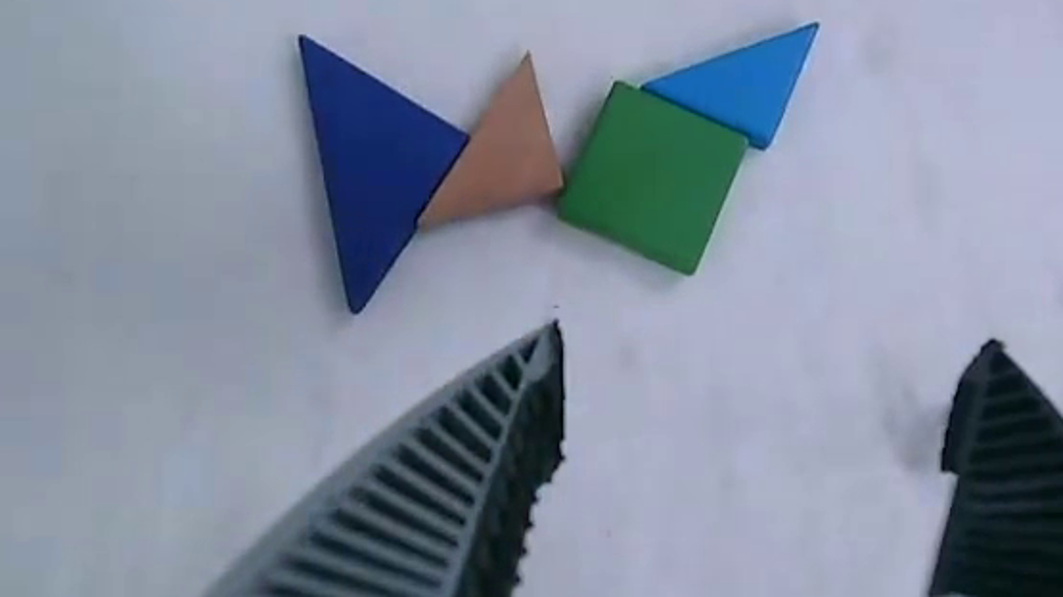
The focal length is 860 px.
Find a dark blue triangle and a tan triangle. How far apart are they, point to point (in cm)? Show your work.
Dark blue triangle: pixel (389, 152), depth ≈ 19.9 cm
Tan triangle: pixel (508, 167), depth ≈ 19.9 cm
Difference in the image plane ≈ 2.7 cm
Depth difference = 19.9 − 19.9 = 0.0 cm
Distance = √(difference in the image plane² + depth difference²) = √(2.7² + 0.0²) = 2.7 cm
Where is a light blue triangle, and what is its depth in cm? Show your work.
Location: (742, 87)
Edge pixels: (728, 52), (762, 148)
Apparent span = √((762 − 728)² + (148 − 52)²) = 102 px
Actual span ≈ 2.4 cm
Depth = focal length × actual span ÷ apparent span = 860 × 2.4 ÷ 102 = 20.2 cm
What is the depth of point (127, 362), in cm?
19.3
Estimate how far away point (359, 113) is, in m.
0.20
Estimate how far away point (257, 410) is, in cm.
19.3
